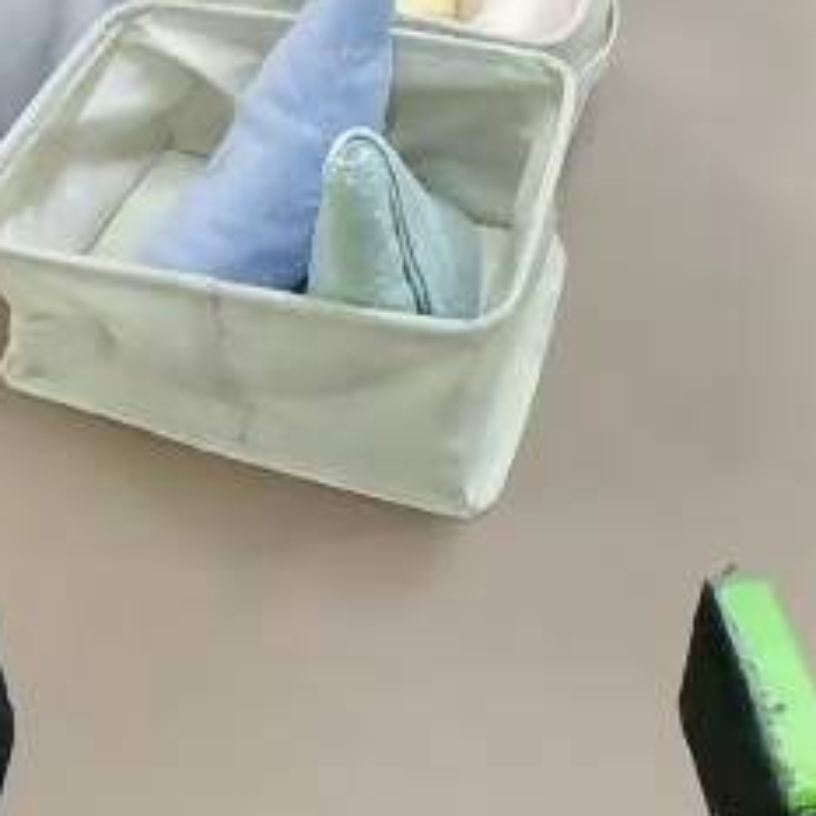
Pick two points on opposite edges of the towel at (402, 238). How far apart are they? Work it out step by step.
Real size: about 6.2 cm
Endpoints: (392, 311), (412, 172)
Size in the image = sqrt((412 - 392)^2 + (311 - 172)^2) = 140 px
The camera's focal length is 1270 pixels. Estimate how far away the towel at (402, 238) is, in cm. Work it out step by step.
Depth = focal length * real size / size in the image = 1270 * 6.2 / 140 = 56.2 cm
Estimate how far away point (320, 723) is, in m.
0.554
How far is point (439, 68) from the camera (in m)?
0.700
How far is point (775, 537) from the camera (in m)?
0.623
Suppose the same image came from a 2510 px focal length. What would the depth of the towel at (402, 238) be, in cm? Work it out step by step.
Depth = focal length * real size / size in the image = 2510 * 6.2 / 140 = 111.2 cm
